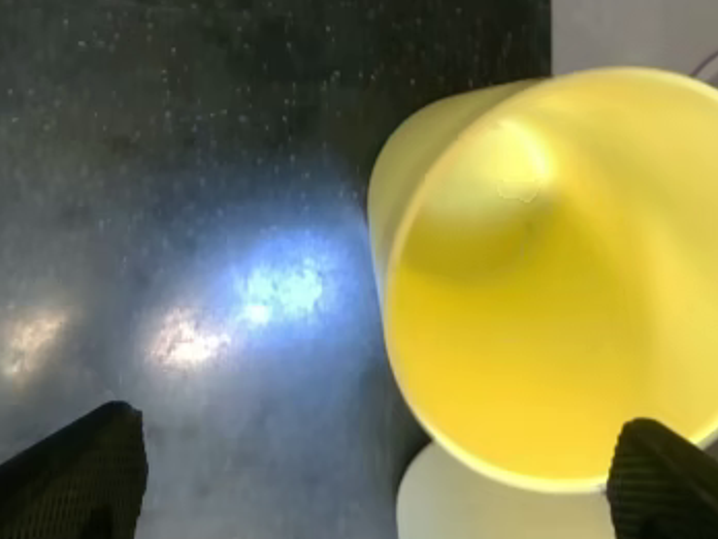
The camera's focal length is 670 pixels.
**Is the yellow cup at (520, 217) further left than the gripper is?**
nope

**Teleop check — nudging the hand 0.05 m forward, would it still be short of the yellow cup at (520, 217)?**
yep

